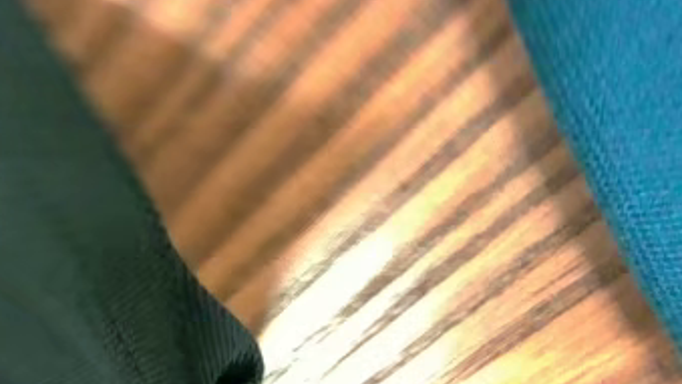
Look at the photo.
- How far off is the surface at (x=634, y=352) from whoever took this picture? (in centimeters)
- 10.9 cm
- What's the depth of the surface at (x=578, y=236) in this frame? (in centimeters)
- 9.7 cm
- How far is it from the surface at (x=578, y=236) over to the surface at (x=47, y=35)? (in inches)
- 3.0 in
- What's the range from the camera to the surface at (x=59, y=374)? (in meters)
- 0.096 m
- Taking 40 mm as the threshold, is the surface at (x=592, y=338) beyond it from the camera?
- yes
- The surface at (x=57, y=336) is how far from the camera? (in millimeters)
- 93 mm
